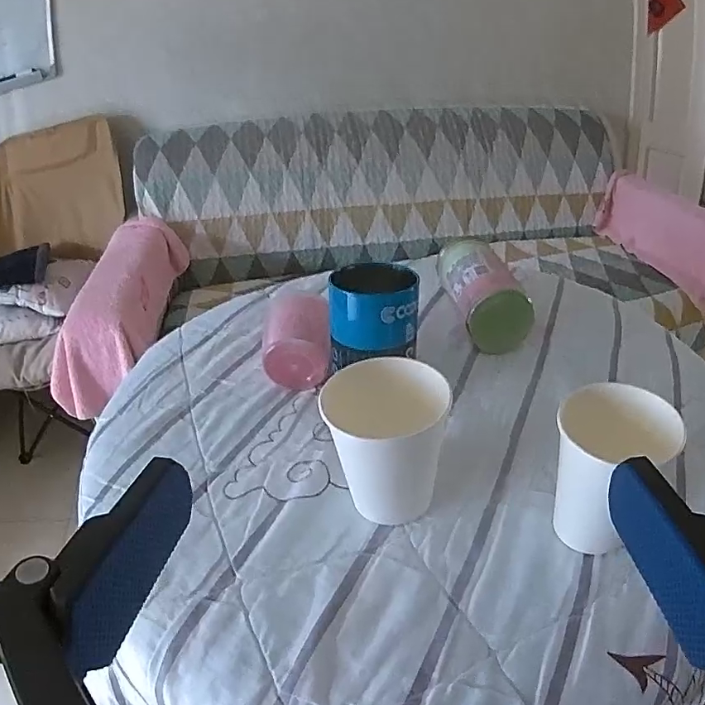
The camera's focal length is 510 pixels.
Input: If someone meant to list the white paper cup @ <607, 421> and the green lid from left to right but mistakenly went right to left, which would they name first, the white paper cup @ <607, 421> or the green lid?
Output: the white paper cup
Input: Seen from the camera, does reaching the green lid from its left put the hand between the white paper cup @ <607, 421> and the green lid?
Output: no
